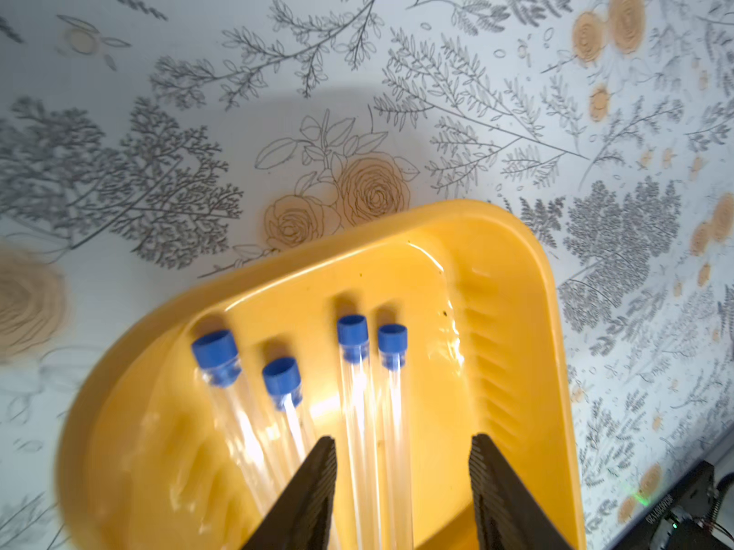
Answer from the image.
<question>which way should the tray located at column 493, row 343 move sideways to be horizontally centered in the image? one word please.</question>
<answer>left</answer>
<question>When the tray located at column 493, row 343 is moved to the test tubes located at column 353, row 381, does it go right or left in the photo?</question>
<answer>left</answer>
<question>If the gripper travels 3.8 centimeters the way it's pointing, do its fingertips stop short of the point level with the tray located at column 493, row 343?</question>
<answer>yep</answer>
